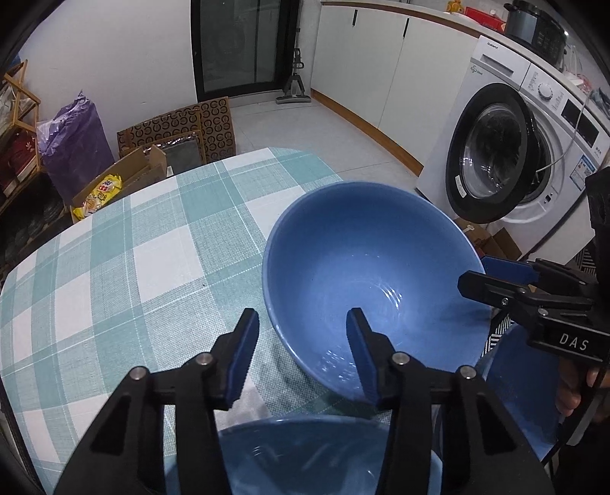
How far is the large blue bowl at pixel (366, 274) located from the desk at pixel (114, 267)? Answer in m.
0.282m

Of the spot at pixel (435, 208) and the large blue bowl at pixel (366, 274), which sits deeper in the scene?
The large blue bowl at pixel (366, 274)

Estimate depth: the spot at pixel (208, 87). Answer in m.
1.218m

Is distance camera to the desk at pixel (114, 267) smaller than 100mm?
No

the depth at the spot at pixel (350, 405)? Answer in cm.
16.4cm

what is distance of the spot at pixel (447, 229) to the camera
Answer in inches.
6.9in

